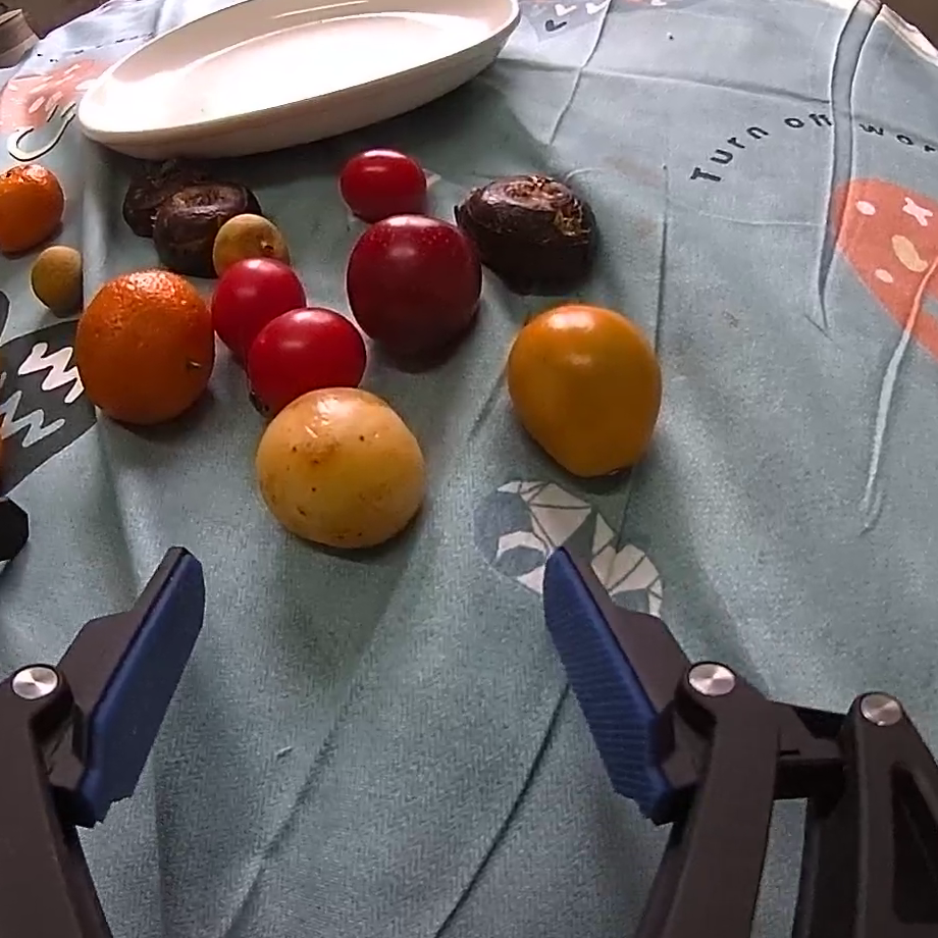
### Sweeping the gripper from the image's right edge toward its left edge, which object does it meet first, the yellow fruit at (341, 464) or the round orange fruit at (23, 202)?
the yellow fruit

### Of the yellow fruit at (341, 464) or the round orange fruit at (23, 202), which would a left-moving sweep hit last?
the round orange fruit

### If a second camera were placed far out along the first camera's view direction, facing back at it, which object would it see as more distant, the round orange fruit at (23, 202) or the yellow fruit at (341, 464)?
the yellow fruit

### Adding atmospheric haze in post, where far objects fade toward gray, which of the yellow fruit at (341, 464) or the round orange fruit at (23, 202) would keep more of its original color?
the yellow fruit

